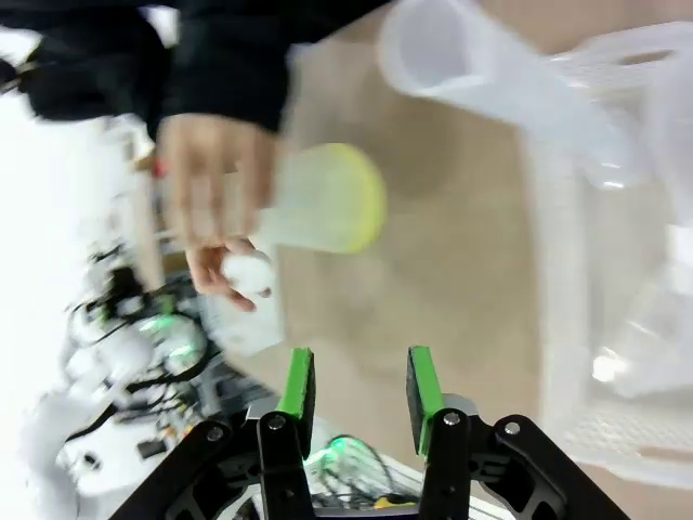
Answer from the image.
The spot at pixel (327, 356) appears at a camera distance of 60 centimetres.
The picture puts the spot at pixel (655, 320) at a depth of 24 centimetres.
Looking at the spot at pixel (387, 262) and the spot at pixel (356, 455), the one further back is the spot at pixel (356, 455).
